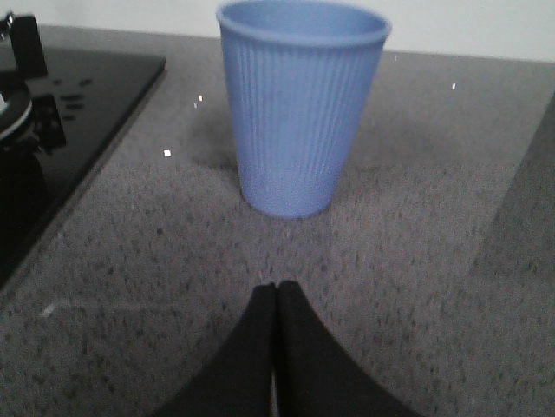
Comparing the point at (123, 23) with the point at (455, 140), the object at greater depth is the point at (123, 23).
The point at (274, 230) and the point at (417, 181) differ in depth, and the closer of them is the point at (274, 230).
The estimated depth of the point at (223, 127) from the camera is 33 centimetres.
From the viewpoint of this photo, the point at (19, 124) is 29 centimetres away.
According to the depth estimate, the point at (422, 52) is 53 centimetres from the camera.
